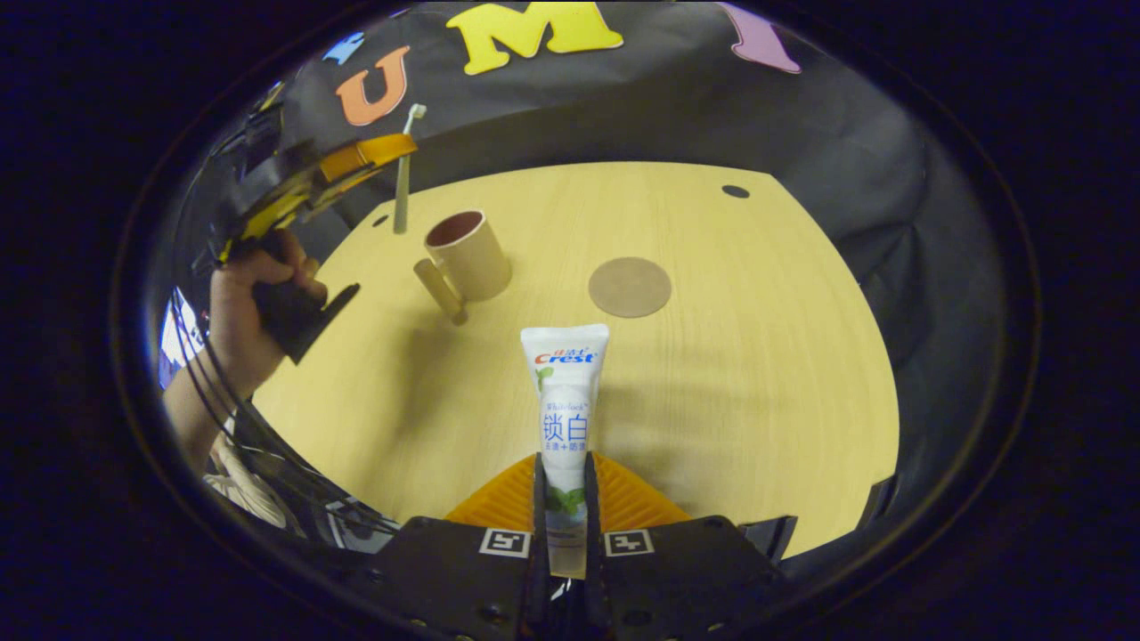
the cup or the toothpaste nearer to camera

toothpaste

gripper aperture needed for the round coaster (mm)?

91

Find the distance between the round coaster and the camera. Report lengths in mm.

298

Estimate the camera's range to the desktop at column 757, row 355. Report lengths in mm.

229

